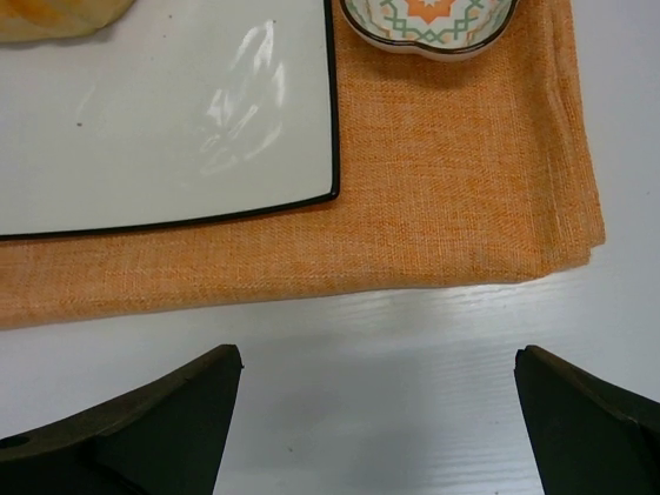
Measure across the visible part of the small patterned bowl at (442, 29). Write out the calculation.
Real size ≈ 6.7 cm
Edge pixels: (355, 30), (502, 30)
Size in pixels = 502 - 355 = 147 px
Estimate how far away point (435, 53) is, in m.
0.215
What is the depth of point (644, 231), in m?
0.252
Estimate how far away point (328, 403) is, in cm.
25.6
